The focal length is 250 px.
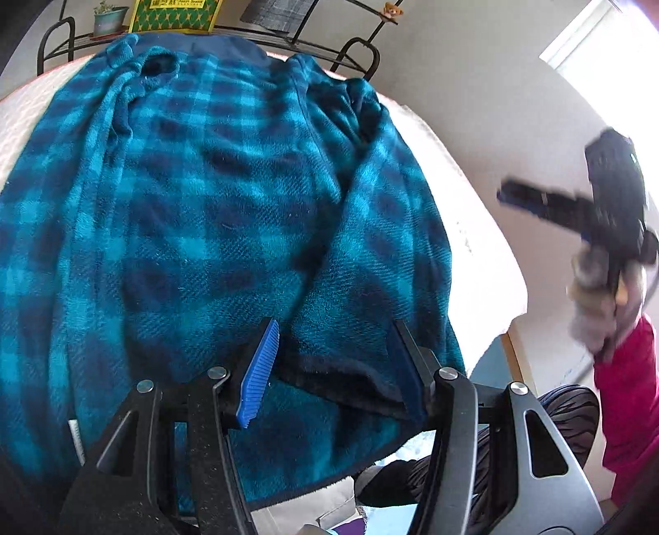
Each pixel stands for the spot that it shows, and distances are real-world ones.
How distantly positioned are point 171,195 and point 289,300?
11.0 centimetres

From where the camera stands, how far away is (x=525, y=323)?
0.87 m

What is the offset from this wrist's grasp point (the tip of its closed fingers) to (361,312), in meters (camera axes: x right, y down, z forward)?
(0.020, -0.002, 0.030)

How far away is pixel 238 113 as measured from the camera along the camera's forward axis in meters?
0.22

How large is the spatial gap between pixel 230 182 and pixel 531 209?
0.755 feet

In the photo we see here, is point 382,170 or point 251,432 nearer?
point 251,432

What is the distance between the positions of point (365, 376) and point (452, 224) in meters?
0.30

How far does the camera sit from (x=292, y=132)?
226 mm

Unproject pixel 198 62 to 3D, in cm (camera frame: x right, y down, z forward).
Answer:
(-18.8, -28.3, 23.9)

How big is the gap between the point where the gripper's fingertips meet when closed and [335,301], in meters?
0.03

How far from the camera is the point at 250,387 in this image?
73mm

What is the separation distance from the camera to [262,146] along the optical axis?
0.675ft

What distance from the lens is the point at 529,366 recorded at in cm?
84.1

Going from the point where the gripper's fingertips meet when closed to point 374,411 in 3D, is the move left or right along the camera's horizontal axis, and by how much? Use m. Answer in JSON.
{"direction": "right", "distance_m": 0.027}

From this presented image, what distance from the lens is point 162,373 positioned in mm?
95

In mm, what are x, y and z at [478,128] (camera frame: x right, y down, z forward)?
(683, -619, 914)

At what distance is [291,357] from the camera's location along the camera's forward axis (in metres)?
0.13

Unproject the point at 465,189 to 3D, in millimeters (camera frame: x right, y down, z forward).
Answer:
(290, -156, 480)

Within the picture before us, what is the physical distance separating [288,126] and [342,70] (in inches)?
50.26

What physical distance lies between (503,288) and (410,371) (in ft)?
1.29

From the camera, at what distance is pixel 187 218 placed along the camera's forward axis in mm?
146

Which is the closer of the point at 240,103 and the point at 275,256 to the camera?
the point at 275,256

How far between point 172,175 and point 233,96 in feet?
0.50

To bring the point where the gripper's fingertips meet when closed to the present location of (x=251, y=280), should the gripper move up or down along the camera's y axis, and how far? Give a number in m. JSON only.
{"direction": "up", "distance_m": 0.024}

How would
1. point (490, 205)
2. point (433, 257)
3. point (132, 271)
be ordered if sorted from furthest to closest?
point (490, 205)
point (433, 257)
point (132, 271)

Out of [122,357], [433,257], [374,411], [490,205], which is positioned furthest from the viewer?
[490,205]

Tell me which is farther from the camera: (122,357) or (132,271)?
(132,271)
